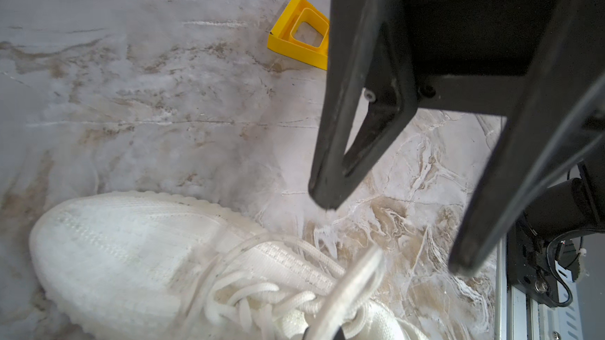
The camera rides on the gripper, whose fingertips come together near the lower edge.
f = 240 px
Operator: Determine the lateral and vertical displacement of the end effector required to align it with the yellow block at x=300, y=12 in the gripper frame. A rough figure will do. Answer in a sentence.
Robot: That's 28 mm left and 157 mm up.
Operator: How long is a straight line from the fingertips to the shoe at x=170, y=277? A rough figure will do. Tell me briefly.
Robot: Something like 85 mm.
Operator: I need the approach-axis distance from the fingertips to the yellow block at x=300, y=12. A rough figure will do. Tell me briefly.
Robot: Still 305 mm.
